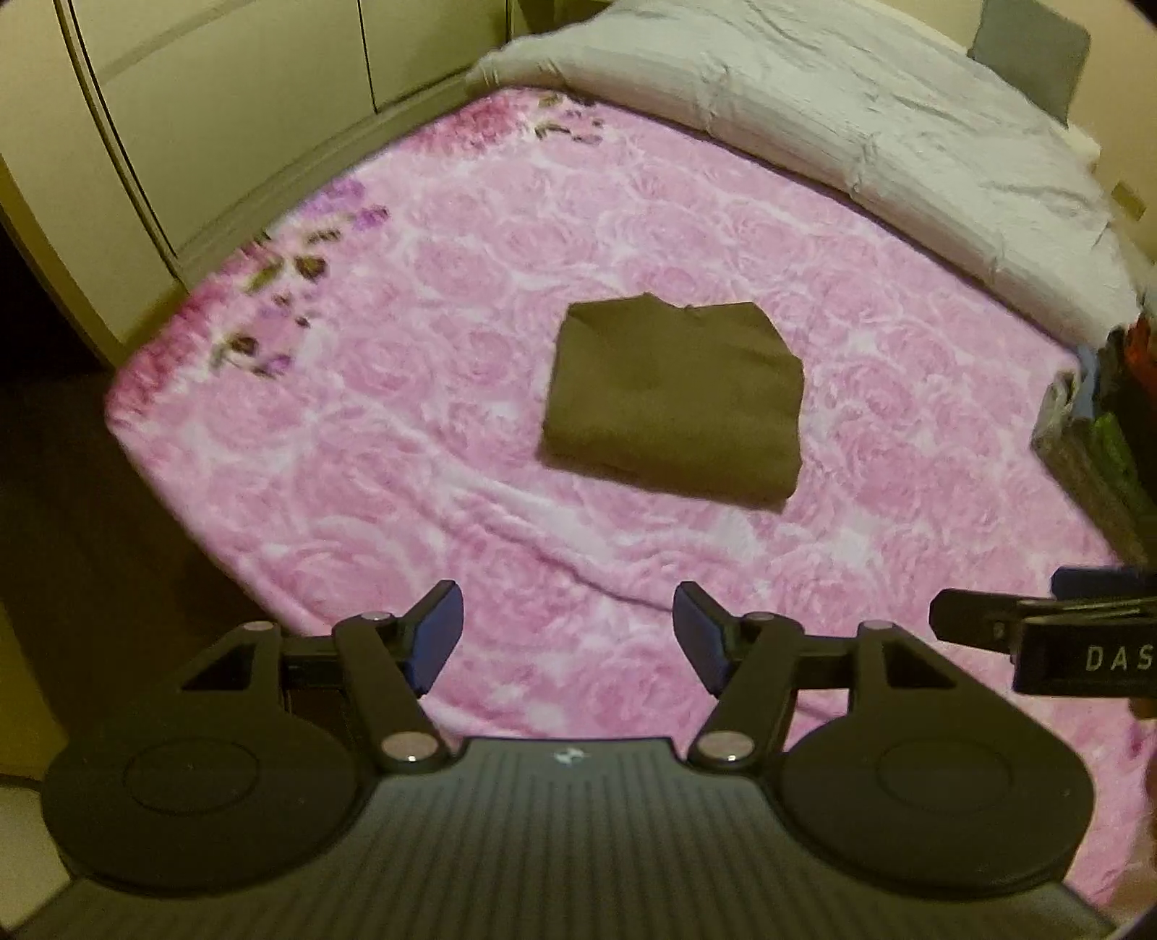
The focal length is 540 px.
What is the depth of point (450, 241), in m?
0.624
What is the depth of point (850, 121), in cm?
69.0
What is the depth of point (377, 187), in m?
0.679
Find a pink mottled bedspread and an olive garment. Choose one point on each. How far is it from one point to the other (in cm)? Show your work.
Pink mottled bedspread: at (335, 413), depth ≈ 48.7 cm
Olive garment: at (677, 399), depth ≈ 47.8 cm
Gap in the image plane ≈ 32.4 cm
Depth gap = 48.7 - 47.8 = 0.9 cm
Total distance = sqrt(gap in the image plane^2 + depth gap^2) = sqrt(32.4^2 + 0.9^2) = 32.4 cm
